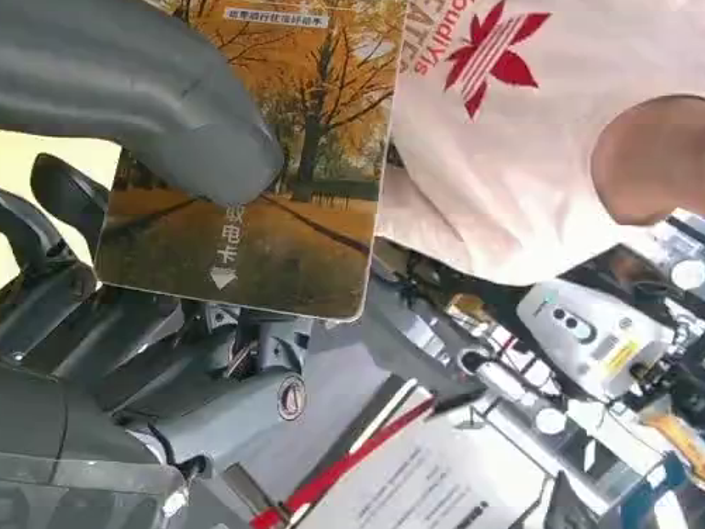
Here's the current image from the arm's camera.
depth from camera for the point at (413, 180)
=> approx. 0.91 m
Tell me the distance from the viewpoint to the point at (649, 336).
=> approx. 1.90 m
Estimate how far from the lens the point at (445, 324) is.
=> approx. 2.10 m
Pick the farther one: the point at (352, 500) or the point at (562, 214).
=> the point at (352, 500)
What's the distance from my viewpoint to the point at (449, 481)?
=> approx. 5.75 m
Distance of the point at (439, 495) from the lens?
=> approx. 5.77 m
